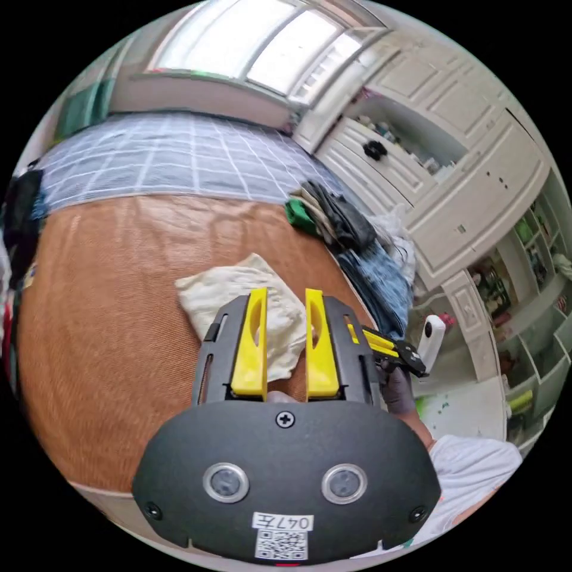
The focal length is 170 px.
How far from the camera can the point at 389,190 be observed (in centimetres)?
200.1

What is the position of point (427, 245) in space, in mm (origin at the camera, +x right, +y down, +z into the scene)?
(1966, -651, 1858)

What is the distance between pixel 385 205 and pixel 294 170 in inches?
57.13

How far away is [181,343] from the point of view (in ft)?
1.66

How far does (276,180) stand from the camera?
1.56m

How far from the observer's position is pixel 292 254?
3.485 feet

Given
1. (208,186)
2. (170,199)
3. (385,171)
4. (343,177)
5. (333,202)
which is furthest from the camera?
(343,177)

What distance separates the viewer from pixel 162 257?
605mm

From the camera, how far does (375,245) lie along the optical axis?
1.42m

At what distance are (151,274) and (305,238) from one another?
40.13 inches

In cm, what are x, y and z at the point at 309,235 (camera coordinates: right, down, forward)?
(16.5, -44.9, 128.9)

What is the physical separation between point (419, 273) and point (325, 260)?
184.9cm

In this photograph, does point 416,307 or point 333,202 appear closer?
point 333,202

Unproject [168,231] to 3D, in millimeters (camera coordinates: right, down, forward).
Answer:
(-591, -296, 672)

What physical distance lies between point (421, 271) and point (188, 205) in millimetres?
2817

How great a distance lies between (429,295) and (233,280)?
2651 mm

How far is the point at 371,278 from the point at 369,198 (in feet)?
6.23

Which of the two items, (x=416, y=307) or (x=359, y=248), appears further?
(x=416, y=307)

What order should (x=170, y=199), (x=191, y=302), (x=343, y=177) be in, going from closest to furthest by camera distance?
1. (x=191, y=302)
2. (x=170, y=199)
3. (x=343, y=177)

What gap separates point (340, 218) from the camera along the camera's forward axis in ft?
3.97

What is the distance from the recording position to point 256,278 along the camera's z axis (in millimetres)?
785

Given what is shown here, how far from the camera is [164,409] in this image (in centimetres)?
36.0

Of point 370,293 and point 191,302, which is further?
point 370,293
